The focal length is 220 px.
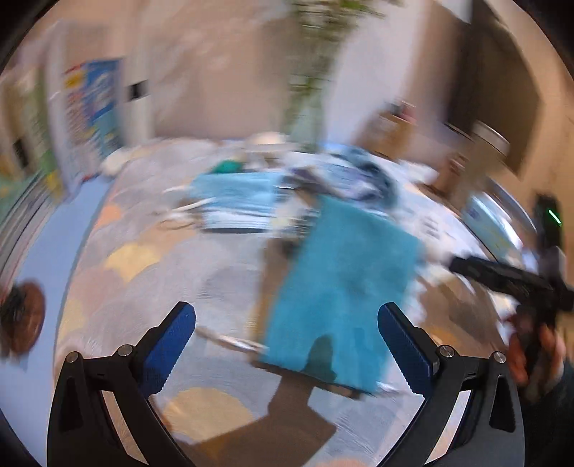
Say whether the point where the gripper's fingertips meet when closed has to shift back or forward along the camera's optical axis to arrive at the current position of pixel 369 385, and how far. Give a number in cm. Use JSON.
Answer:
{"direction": "back", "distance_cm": 2.0}

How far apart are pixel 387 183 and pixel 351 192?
65mm

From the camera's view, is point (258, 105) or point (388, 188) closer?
point (388, 188)

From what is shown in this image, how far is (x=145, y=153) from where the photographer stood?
271mm

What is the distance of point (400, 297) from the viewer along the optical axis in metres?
0.142

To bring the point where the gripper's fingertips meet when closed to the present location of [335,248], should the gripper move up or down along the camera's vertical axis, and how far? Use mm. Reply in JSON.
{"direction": "up", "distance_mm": 29}

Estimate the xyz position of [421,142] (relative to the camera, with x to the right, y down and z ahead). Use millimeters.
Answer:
(425, -302, 538)

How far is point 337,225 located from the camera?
150 millimetres

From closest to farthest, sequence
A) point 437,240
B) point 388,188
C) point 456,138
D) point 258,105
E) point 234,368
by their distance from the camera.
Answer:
point 234,368 → point 437,240 → point 388,188 → point 258,105 → point 456,138

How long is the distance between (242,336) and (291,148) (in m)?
0.263

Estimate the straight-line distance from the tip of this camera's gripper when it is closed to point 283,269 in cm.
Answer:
5.7

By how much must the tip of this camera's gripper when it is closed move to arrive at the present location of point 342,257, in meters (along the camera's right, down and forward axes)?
(0.039, -0.023, 0.015)

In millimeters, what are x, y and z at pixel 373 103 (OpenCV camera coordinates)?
(218, -334, 433)

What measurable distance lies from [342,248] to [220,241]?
0.367 ft

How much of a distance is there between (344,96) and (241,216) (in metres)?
0.407

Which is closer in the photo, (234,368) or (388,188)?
(234,368)

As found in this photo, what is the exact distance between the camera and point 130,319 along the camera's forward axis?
0.125 m

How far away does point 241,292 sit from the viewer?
0.537 ft

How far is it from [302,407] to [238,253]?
135 mm

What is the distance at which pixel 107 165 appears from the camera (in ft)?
0.875

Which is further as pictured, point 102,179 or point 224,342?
point 102,179

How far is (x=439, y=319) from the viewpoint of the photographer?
0.166 m

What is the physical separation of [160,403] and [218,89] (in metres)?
0.475

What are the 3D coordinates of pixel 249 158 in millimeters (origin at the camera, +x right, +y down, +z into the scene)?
(-42, -97, 251)

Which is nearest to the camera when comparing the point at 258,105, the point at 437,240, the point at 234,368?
the point at 234,368

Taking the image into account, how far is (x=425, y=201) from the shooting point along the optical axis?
0.341 metres

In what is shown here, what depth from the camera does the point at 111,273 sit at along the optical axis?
146mm
